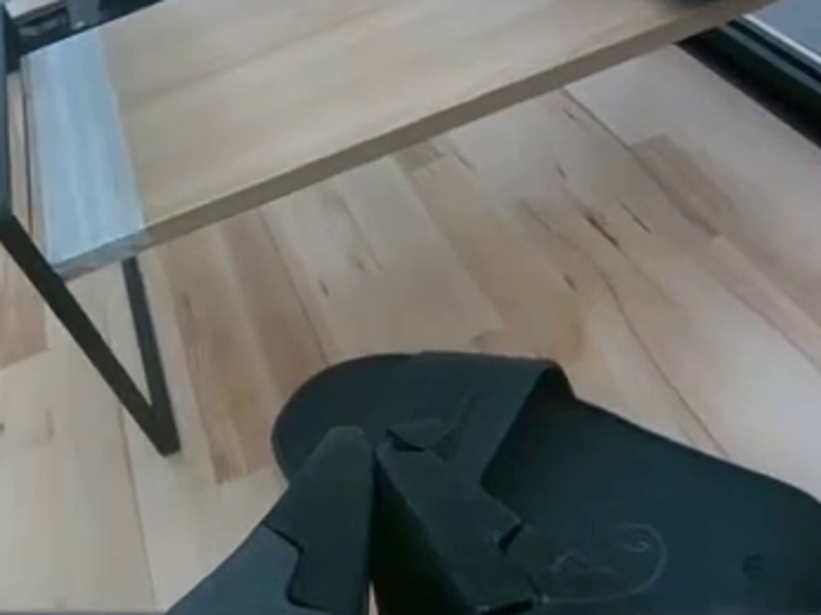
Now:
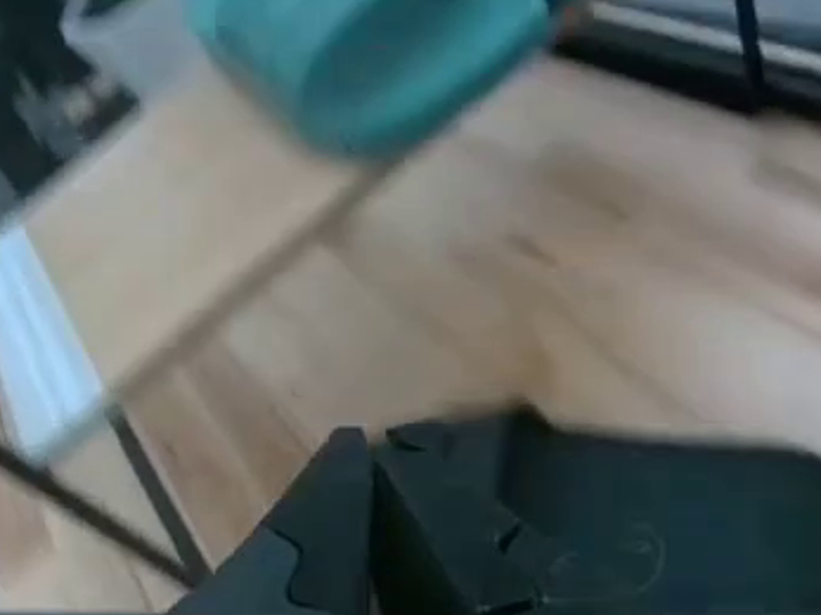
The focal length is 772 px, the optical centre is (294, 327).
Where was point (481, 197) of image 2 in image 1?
[570, 163]
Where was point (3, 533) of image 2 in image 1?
[0, 327]
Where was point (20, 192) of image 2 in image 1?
[105, 11]
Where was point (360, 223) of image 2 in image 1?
[441, 149]
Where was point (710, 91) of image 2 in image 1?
out of view
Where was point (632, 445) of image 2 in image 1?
[645, 440]
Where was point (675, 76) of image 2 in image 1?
[805, 110]
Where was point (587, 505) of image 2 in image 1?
[584, 479]
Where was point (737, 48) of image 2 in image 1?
out of view
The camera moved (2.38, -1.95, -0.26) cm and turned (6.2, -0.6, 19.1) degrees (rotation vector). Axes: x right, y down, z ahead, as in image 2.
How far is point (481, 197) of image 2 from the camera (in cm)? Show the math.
Same point in image 1: (570, 163)
Lens distortion: small
Corrected for the turn = (570, 163) rotated by (-6.2, 0.6, -19.1) degrees = (519, 166)
Parallax in x = 519 − 481 = 38 px
Pixels from centre = 519 − 294 = 225 px
Depth = (focal length × move right − pixels from centre × move ahead) ÷ parallax = (772 × 2.38 − 225 × (-0.26)) ÷ 38 = (1837.36 − (-58.5)) ÷ 38 = 1895.86 ÷ 38 = 49.9 cm
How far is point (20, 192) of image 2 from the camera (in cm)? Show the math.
Same point in image 1: (105, 11)
Lens distortion: small
Corrected for the turn = (105, 11) rotated by (-6.2, 0.6, -19.1) degrees = (43, 178)
Parallax in x = 43 − 20 = 23 px
Pixels from centre = 43 − 294 = -251 px
Depth = (focal length × move right − pixels from centre × move ahead) ÷ parallax = (772 × 2.38 − (-251) × (-0.26)) ÷ 23 = (1837.36 − 65.26) ÷ 23 = 1772.1 ÷ 23 = 77.0 cm
